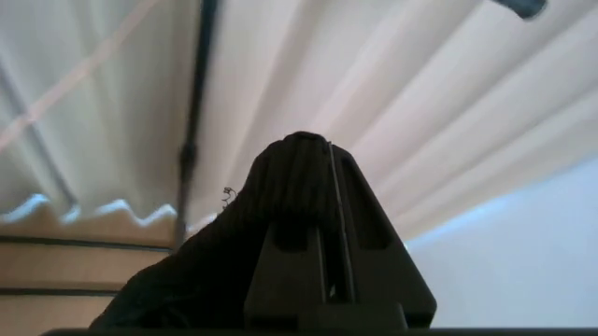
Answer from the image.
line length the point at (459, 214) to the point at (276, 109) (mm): 869
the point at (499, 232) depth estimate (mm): 1045
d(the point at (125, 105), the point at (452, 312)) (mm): 1301
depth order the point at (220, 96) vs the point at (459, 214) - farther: point at (459, 214)
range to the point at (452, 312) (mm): 1166
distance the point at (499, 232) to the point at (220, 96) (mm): 1022
